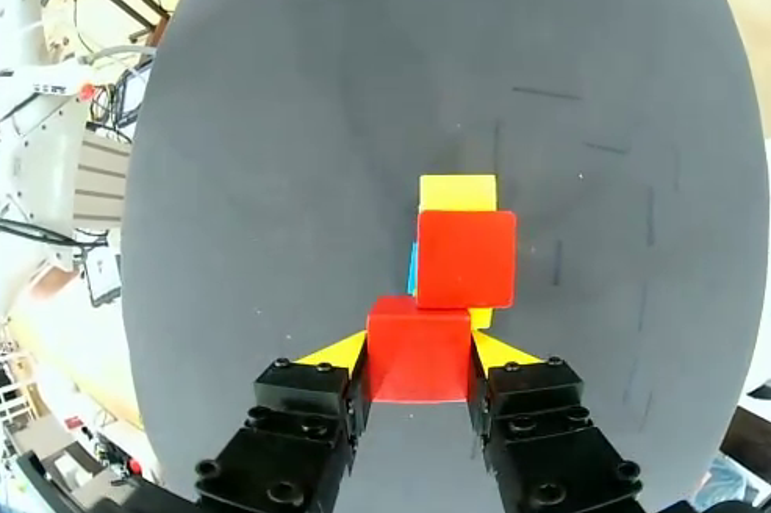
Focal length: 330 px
To grasp the placed red cube, what opening width is needed?
Close to 0.030m.
Camera-to-placed red cube range?
That's 0.097m.
